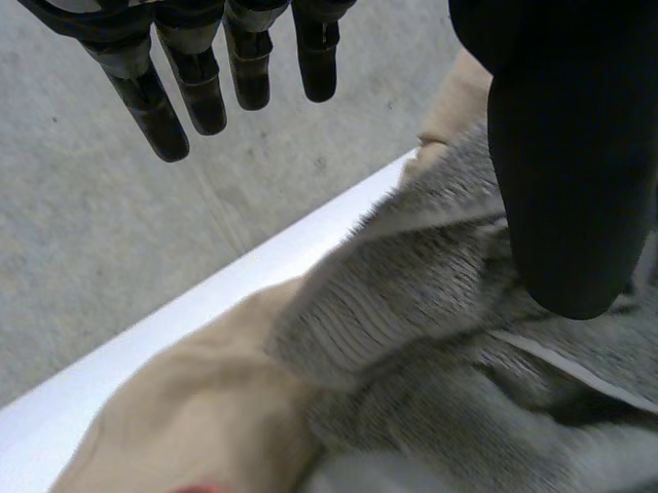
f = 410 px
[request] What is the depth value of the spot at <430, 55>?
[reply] Close to 0.853m.
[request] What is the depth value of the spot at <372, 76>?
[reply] Close to 0.801m.
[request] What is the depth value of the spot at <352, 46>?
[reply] Close to 0.769m.
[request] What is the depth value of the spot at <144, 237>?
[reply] Close to 0.662m.
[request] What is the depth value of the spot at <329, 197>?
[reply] Close to 0.796m.
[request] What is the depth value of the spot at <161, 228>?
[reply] Close to 0.671m.
